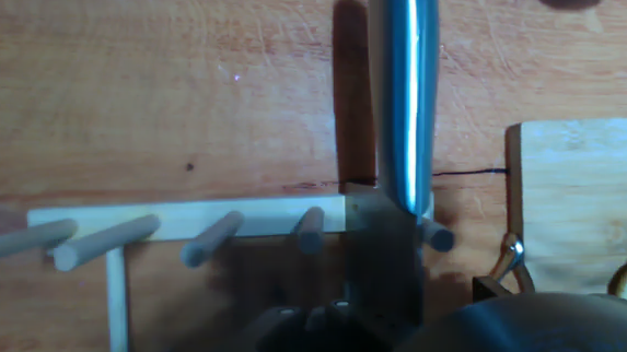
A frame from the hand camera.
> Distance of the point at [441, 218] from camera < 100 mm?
No
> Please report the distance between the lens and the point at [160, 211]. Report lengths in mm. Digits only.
273
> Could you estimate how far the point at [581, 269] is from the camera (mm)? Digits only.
264
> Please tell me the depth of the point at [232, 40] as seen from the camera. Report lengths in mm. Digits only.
278
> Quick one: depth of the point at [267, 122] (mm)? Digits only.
279
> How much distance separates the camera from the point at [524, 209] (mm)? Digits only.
264
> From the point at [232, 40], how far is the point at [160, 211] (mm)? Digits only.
102
